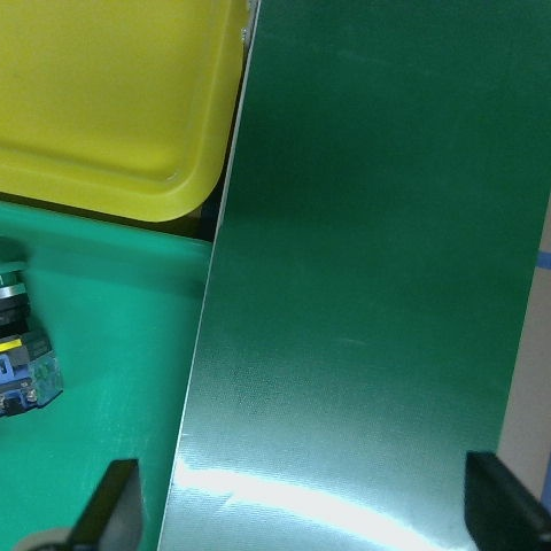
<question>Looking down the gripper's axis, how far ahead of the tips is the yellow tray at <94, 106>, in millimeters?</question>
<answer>About 157 mm</answer>
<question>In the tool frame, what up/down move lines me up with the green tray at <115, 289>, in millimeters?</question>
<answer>Up 33 mm</answer>
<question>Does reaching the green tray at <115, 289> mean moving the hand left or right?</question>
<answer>Left</answer>
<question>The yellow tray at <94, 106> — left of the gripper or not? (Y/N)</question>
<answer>Y</answer>
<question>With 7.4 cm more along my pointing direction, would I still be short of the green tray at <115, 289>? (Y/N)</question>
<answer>Y</answer>
